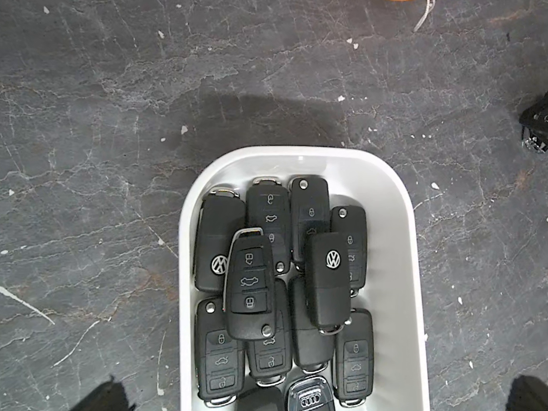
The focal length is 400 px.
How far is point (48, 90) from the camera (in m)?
0.261
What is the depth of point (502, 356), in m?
0.392
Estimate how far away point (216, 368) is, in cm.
26.7
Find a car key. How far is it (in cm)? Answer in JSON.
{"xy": [219, 354], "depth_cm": 26.8}
